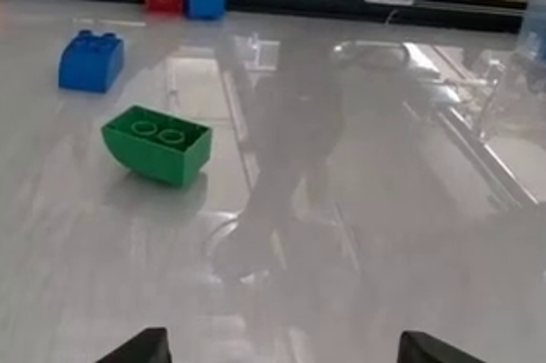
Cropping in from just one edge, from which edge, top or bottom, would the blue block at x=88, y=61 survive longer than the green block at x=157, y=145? bottom
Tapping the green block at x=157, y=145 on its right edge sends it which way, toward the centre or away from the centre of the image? away from the centre
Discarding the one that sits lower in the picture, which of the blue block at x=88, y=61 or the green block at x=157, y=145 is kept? the blue block
